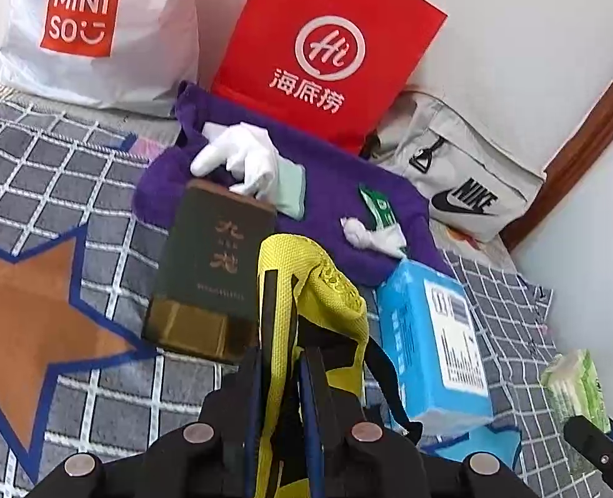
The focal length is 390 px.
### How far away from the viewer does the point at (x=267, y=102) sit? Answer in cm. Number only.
47.0

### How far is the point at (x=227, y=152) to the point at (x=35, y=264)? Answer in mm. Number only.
201

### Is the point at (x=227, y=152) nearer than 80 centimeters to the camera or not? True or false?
true

